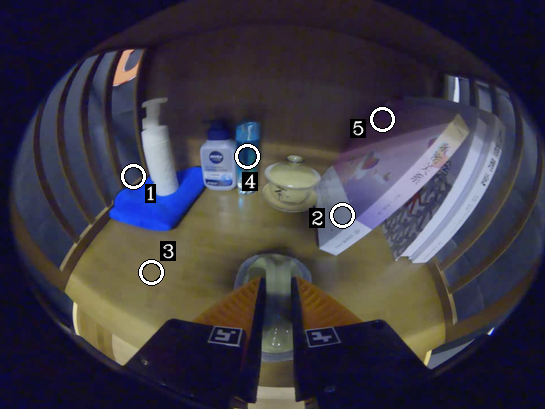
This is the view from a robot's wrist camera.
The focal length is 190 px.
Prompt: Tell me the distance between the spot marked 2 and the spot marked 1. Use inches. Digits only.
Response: 14.4

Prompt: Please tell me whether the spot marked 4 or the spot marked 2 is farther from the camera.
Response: spot marked 4

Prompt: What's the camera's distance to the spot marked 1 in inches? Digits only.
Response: 11.0

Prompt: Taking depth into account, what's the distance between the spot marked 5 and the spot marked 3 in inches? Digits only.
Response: 14.8

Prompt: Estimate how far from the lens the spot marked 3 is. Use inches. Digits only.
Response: 6.6

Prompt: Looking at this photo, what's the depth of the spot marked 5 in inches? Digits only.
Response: 8.0

